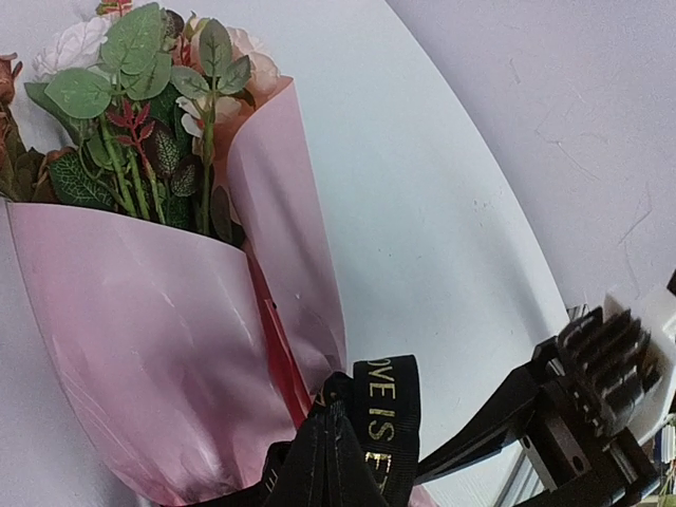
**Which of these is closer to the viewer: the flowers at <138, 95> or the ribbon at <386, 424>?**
the ribbon

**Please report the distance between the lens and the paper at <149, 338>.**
13.4 centimetres

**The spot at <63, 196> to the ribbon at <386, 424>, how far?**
18.0 centimetres

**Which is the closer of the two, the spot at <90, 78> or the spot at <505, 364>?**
the spot at <90, 78>

